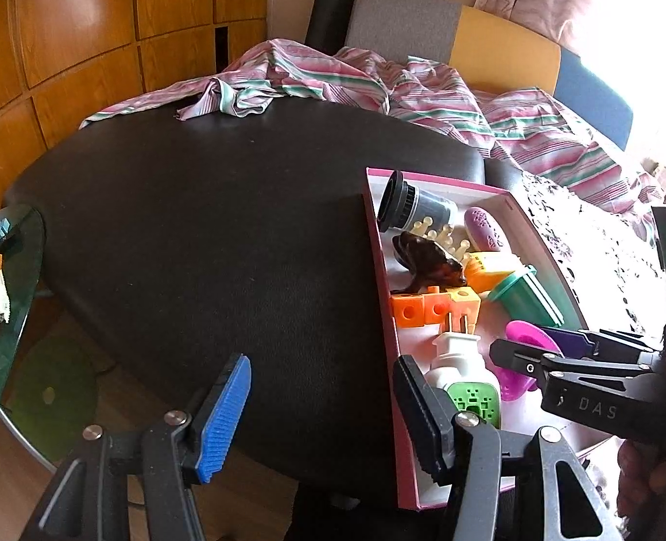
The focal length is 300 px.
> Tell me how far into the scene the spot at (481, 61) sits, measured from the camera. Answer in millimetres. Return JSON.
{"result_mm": 719}
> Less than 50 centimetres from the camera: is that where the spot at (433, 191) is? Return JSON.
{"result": true}
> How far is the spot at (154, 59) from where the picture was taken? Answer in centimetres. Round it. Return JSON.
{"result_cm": 67}
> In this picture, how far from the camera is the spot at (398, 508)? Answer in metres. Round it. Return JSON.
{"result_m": 0.13}
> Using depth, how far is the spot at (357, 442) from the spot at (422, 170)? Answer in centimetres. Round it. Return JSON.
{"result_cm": 35}
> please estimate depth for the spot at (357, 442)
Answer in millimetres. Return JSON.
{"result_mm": 163}
